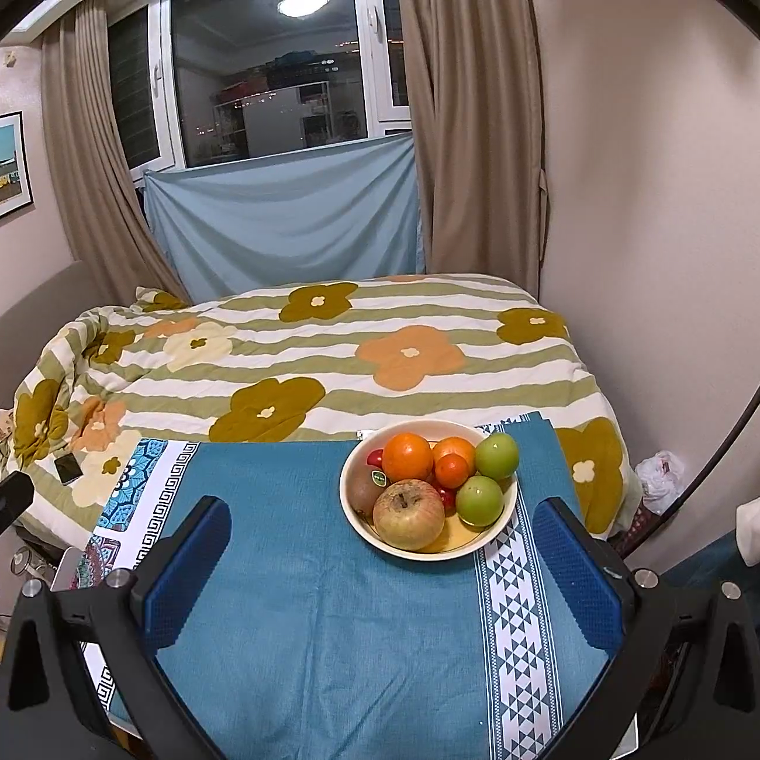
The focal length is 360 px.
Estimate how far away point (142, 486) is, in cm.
44.5
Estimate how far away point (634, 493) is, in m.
0.65
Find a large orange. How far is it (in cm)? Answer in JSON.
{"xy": [407, 458], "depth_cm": 37.7}
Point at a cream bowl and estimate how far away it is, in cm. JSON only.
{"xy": [359, 526], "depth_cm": 35.5}
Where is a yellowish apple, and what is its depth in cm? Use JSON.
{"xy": [408, 514], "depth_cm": 32.4}
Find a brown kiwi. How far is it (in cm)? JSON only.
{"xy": [362, 491], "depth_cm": 37.6}
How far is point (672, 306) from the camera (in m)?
0.63
